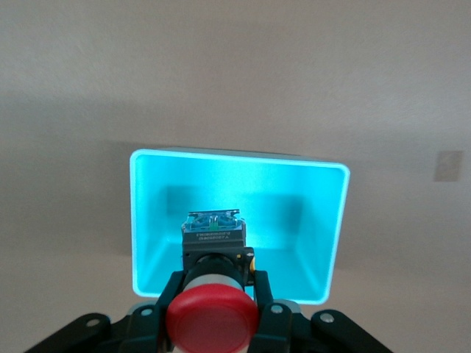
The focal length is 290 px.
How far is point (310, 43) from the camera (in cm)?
23.5
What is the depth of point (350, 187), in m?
0.265
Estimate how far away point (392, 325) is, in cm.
30.3
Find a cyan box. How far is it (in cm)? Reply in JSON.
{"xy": [290, 198], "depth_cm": 26.4}
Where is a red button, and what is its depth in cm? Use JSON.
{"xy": [211, 318], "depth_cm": 10.8}
